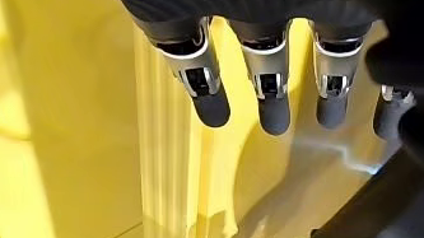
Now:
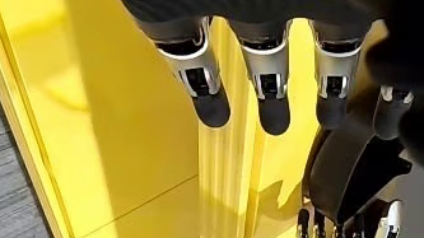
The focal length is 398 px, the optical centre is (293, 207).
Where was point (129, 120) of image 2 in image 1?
[79, 162]
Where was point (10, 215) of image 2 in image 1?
out of view
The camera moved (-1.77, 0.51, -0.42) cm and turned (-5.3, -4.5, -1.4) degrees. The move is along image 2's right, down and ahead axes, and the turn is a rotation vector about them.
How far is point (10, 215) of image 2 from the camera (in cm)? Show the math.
In image 1: out of view, so can't triangulate
Depth by eye ≈ 76.5 cm
